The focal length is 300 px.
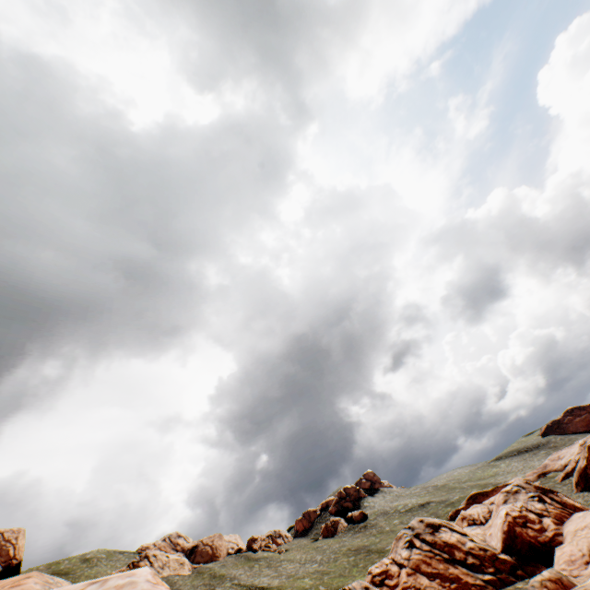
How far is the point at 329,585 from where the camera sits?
4544cm

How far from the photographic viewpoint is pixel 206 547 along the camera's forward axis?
72750 millimetres

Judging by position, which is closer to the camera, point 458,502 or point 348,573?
point 348,573

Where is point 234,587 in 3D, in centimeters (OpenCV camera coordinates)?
(-1076, 5215, 5256)

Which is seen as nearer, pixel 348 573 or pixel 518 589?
pixel 518 589

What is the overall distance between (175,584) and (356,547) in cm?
3673

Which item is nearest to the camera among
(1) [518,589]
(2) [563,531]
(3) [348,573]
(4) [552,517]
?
(1) [518,589]

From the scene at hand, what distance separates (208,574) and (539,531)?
201ft

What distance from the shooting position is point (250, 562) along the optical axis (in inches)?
2510

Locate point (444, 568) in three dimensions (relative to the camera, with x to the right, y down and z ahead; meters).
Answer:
(16.68, 30.43, 32.84)

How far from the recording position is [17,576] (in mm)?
15438

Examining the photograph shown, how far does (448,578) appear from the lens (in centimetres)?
3189

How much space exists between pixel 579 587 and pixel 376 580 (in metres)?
20.2

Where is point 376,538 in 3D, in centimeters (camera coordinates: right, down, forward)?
(1658, 4954, 5994)

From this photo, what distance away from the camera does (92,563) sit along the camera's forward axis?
73000 mm

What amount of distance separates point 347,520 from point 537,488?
48800mm

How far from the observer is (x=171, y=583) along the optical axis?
59.7m

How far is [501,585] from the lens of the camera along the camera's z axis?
30453mm

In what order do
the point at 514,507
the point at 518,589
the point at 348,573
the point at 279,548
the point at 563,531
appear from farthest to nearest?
the point at 279,548, the point at 348,573, the point at 514,507, the point at 563,531, the point at 518,589

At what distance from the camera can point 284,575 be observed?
176 ft

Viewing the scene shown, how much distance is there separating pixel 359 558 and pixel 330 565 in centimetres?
566

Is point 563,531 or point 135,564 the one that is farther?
point 135,564

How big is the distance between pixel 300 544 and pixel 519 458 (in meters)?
59.1
